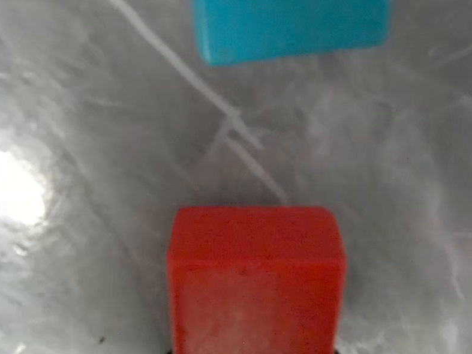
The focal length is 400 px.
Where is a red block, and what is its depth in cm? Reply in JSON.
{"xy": [253, 262], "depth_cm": 6.6}
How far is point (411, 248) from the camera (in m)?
0.098
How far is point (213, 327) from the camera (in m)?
0.071
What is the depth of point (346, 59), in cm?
7.8
